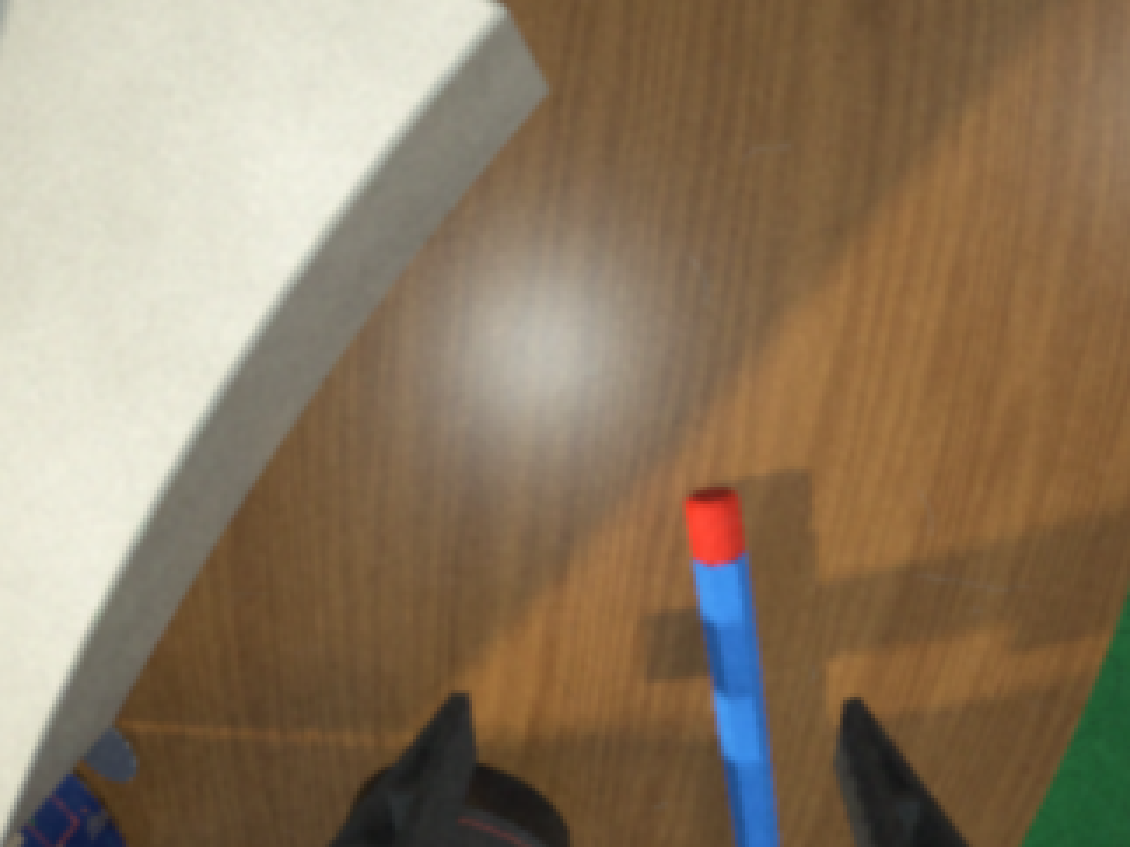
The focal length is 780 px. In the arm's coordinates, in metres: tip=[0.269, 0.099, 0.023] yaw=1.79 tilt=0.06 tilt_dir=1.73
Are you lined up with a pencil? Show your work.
Pencil: at (736, 687)
Where the gripper would land: (650, 668)
Error right in the picture ≈ 0.017 m
Error up in the picture ≈ 0.001 m
Picture right, in the arm's axes = (cos(yaw), sin(yaw)) = (cos(1.79), sin(1.79)) = (-0.217, 0.976)
Picture up, in the arm's axes = (-sin(yaw), cos(yaw)) = (-0.976, -0.217)
Move = error right × picture right + error up × picture up = 0.017 × (-0.217, 0.976) + 0.001 × (-0.976, -0.217) = (-0.005, 0.016) m
Target = tip + move = (0.269, 0.099) + (-0.005, 0.016) = (0.264, 0.115) m
Length of the move = √((-0.005)² + 0.016²) = 0.017 m
Lined up (within 0.02 m)? 0.017 < 0.02, so yes
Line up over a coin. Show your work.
Coin: at (113, 754)
Where the gripper would land: (650, 668)
Error right in the picture ≈ -0.135 m
Error up in the picture ≈ -0.036 m
Picture right, in the arm's axes = (cos(yaw), sin(yaw)) = (cos(1.79), sin(1.79)) = (-0.217, 0.976)
Picture up, in the arm's axes = (-sin(yaw), cos(yaw)) = (-0.976, -0.217)
Move = error right × picture right + error up × picture up = -0.135 × (-0.217, 0.976) + (-0.036) × (-0.976, -0.217) = (0.064, -0.124) m
Target = tip + move = (0.269, 0.099) + (0.064, -0.124) = (0.333, -0.025) m
Length of the move = √(0.064² + (-0.124)²) = 0.140 m
Lined up already (within 0.02 m)? 0.140 ≥ 0.02, so no
